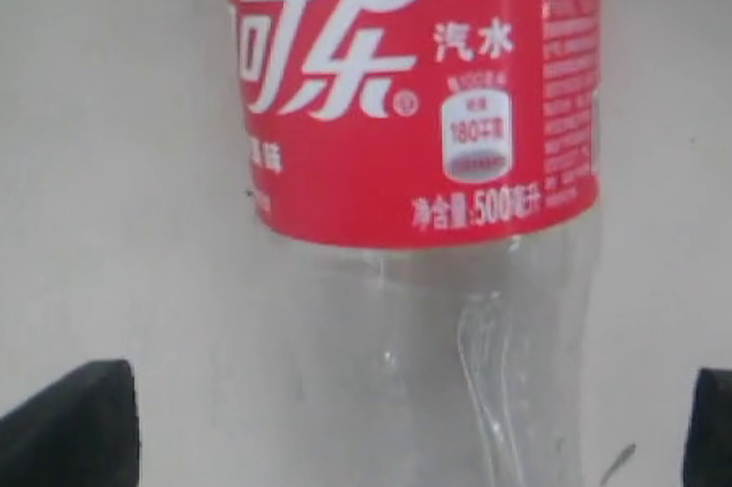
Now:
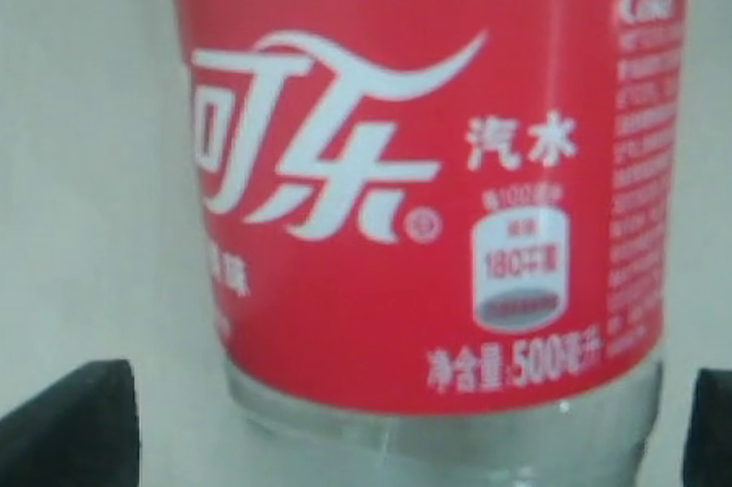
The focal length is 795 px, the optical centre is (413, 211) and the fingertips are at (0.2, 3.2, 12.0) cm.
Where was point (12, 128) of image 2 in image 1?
[88, 76]
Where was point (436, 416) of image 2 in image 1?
[420, 248]
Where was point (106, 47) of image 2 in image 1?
[164, 3]
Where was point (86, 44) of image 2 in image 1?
[148, 1]
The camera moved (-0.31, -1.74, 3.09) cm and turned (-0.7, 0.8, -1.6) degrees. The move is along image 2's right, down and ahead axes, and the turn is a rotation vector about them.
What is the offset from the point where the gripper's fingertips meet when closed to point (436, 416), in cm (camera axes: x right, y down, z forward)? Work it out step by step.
Match in image 1: (420, 248)
Lens distortion: small
Without the rotation = (420, 248) rotated by (0.7, -0.8, 1.6) degrees = (408, 238)
Parallax in y = 238 − 416 = -178 px
Pixels from centre = 238 − 211 = 27 px
Depth = (focal length × move down − pixels from centre × move ahead) ÷ parallax = (795 × (-1.74) − 27 × 3.09) ÷ (-178) = (-1383.3 − 83.43) ÷ (-178) = -1466.73 ÷ (-178) = 8.2 cm
Right of the camera = (x − centre x) × depth ÷ focal length = (436 − 413) × 8.2 ÷ 795 = 0.2 cm
Down from the camera = (y − centre y) × depth ÷ focal length = (416 − 211) × 8.2 ÷ 795 = 2.1 cm
From the fingertips = (right, down, depth) − fingertips = (0.2, 2.1, 8.2) − (0.2, 3.2, 12.0) = (0.0, -1.1, -3.8) cm
Would closing now pinch that exact spot? no
